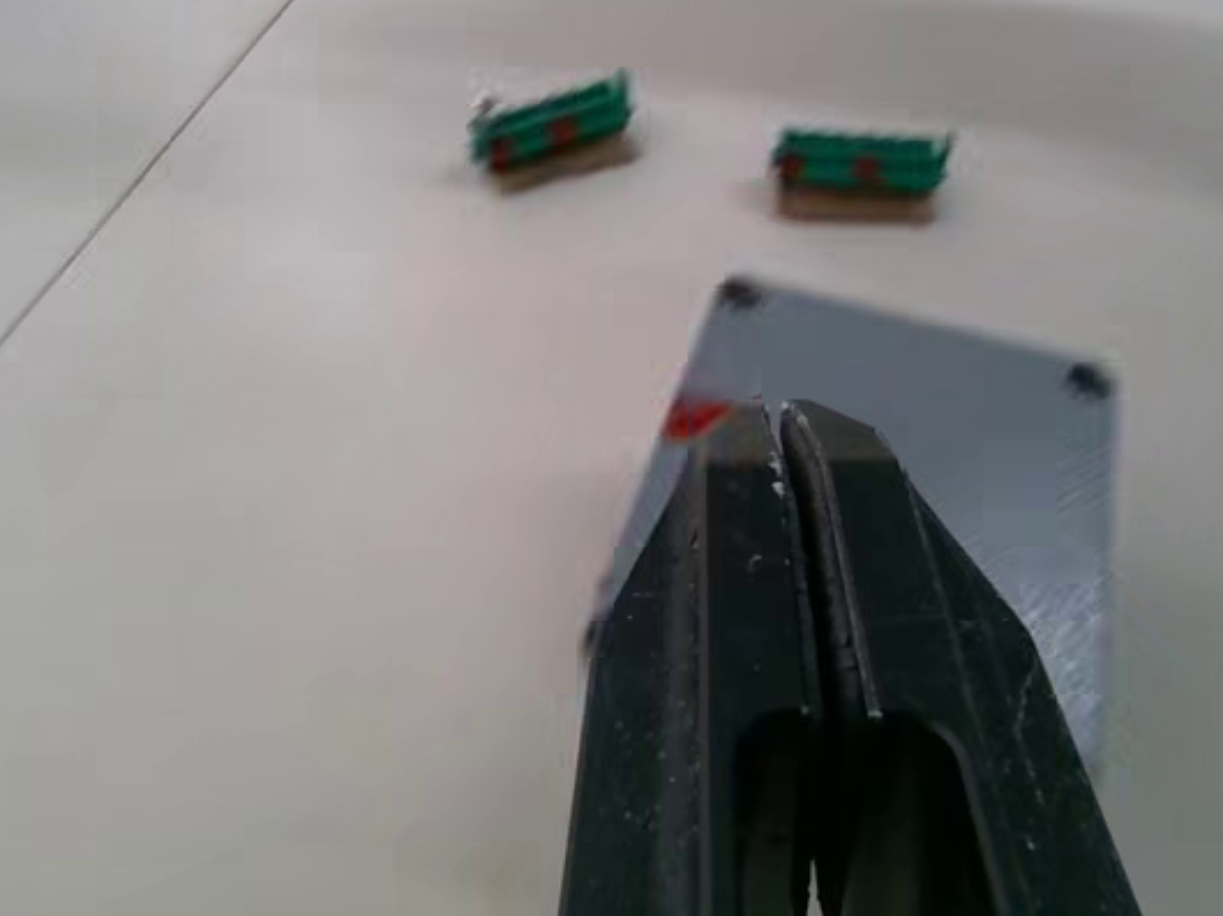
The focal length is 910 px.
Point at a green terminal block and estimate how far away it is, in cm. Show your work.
Position in the image: (834, 176)
Edges: (773, 173), (941, 178)
Size in the image = √((941 - 773)² + (178 - 173)²) = 168 px
Physical size ≈ 4.4 cm
Depth = focal length · physical size / size in the image = 910 · 4.4 / 168 = 23.8 cm
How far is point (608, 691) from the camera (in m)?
0.06
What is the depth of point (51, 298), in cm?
22.1
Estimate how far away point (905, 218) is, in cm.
24.0
